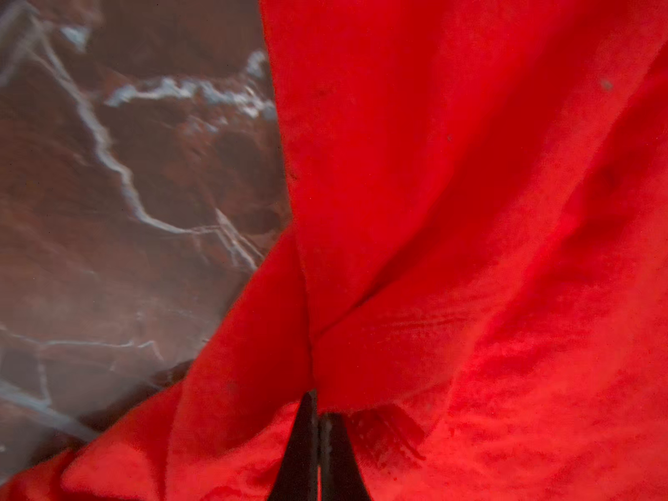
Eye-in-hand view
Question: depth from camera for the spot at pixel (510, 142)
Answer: 8.6 cm

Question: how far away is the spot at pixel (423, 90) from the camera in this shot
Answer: 8.9 cm

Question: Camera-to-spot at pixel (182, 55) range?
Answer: 8.8 cm

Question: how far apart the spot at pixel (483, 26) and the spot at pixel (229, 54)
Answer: 7.9 cm

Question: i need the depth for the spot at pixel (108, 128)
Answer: 9.0 cm

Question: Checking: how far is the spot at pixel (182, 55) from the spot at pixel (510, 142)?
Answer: 10.5 cm

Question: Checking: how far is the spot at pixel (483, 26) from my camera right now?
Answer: 8.5 cm

